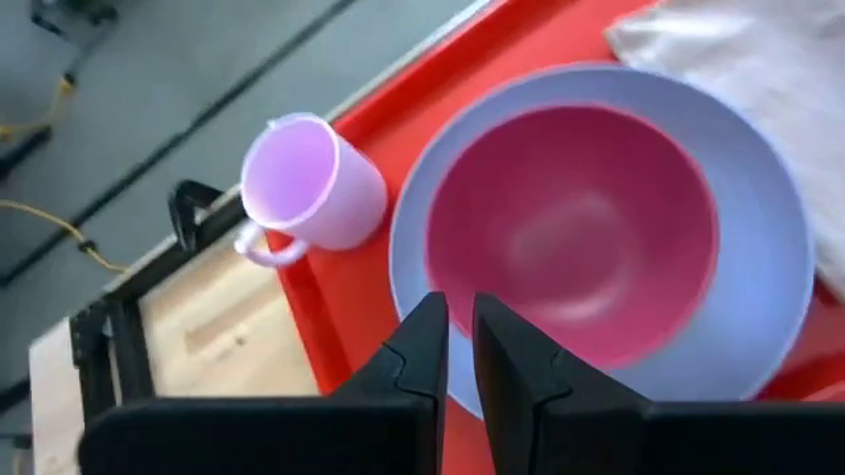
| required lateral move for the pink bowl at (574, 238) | right |
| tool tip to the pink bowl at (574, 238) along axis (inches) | 7 |
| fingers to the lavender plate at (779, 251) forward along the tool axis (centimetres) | 13 |
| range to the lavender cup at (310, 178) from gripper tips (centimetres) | 29 |
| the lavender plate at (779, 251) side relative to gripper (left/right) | right |
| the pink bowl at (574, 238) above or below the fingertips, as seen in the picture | above |
